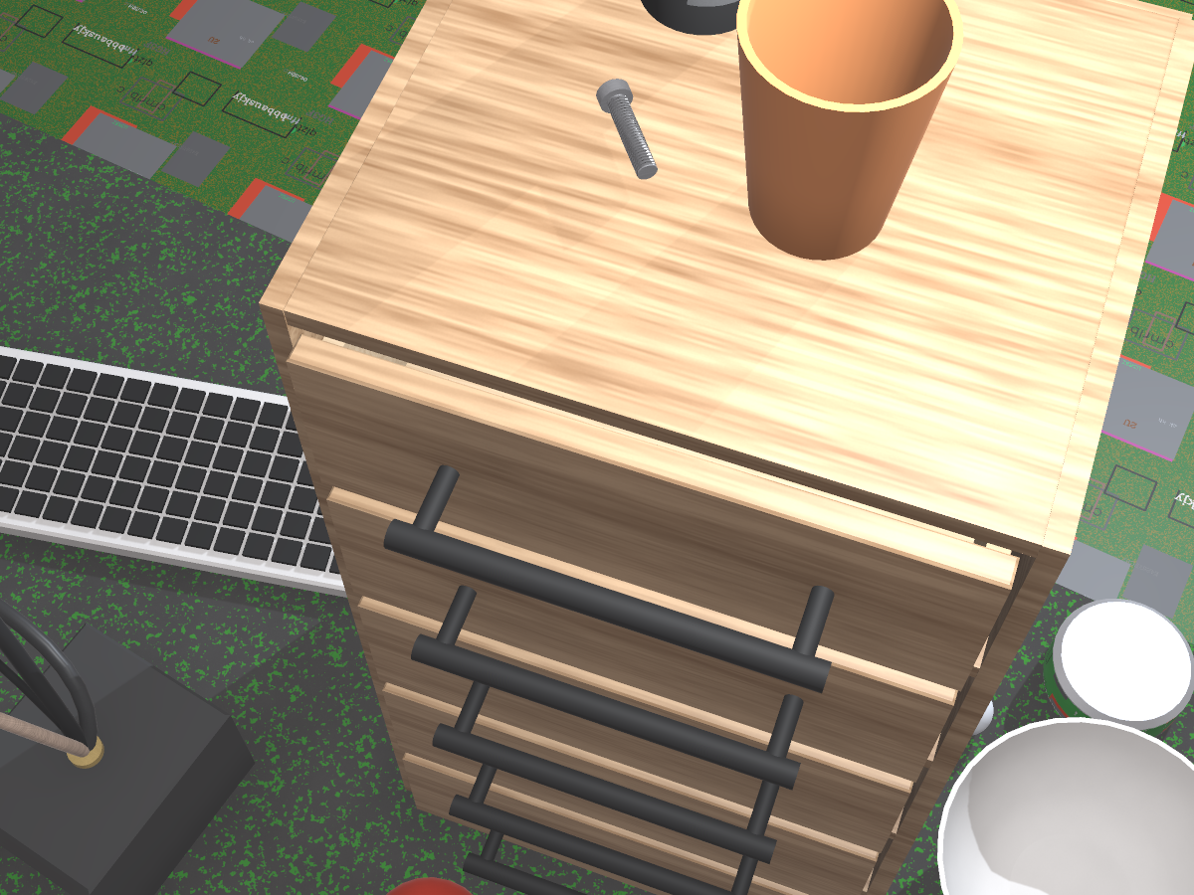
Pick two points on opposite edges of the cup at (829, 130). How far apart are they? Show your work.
Actual size ≈ 5.7 cm
Endpoints: (743, 130), (925, 130)
Size in pixels = 925 - 743 = 182 px
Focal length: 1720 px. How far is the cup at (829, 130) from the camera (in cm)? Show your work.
Distance from the camera = focal length * actual size / size in pixels = 1720 * 5.7 / 182 = 53.9 cm
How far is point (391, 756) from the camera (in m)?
1.034
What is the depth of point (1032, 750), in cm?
99.3
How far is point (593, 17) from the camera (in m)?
0.645
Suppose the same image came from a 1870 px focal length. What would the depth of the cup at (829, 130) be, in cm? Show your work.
Distance from the camera = focal length * actual size / size in pixels = 1870 * 5.7 / 182 = 58.6 cm
